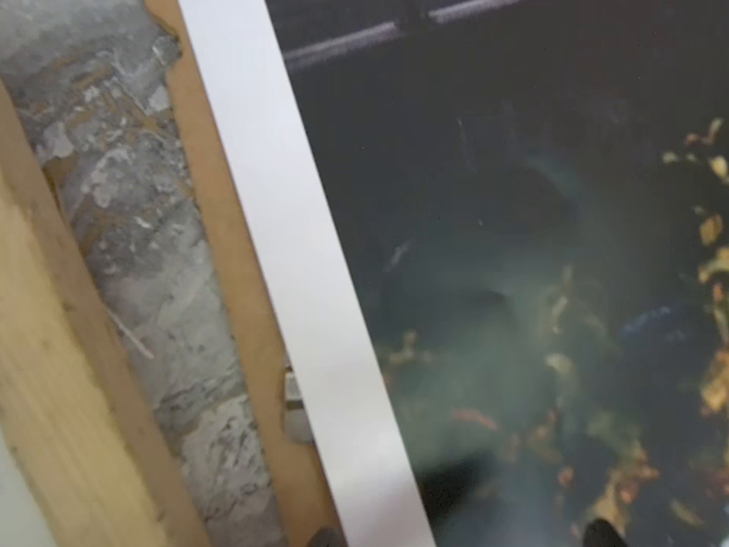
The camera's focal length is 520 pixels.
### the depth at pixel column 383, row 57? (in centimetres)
12.1

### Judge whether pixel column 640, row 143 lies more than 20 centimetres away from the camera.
No

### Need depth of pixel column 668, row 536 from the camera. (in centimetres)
12.5

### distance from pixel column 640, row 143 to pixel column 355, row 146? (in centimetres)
7.5

